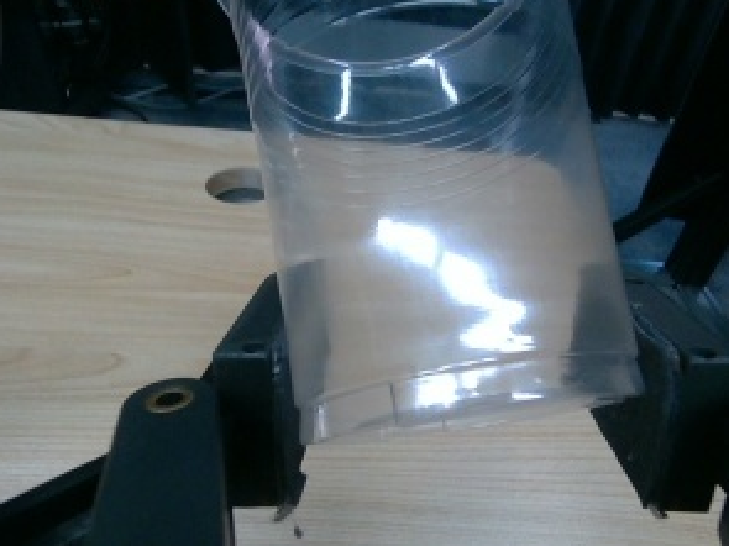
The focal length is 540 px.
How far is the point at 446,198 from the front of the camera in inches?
2.79

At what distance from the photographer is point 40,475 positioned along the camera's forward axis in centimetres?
20.9

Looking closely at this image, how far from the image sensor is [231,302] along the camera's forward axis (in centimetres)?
29.1

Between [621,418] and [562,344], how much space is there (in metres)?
0.028

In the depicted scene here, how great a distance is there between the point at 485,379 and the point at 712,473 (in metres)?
0.037

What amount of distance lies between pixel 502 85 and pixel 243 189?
0.352 meters

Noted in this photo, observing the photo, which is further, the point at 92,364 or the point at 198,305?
the point at 198,305

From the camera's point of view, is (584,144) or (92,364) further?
(92,364)

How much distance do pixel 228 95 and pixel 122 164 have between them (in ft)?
5.713

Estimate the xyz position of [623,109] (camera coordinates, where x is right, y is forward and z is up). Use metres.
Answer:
(1.063, 2.138, 0.668)

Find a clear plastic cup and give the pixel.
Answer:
(431,218)

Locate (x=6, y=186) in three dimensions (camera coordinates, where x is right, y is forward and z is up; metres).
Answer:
(-0.232, 0.363, 0.056)

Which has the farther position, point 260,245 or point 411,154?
point 260,245

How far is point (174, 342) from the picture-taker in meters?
0.267

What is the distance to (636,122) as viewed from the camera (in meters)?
2.130

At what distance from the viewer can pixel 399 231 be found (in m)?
0.071

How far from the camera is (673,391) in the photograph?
0.069 m

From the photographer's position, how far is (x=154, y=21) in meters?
1.719
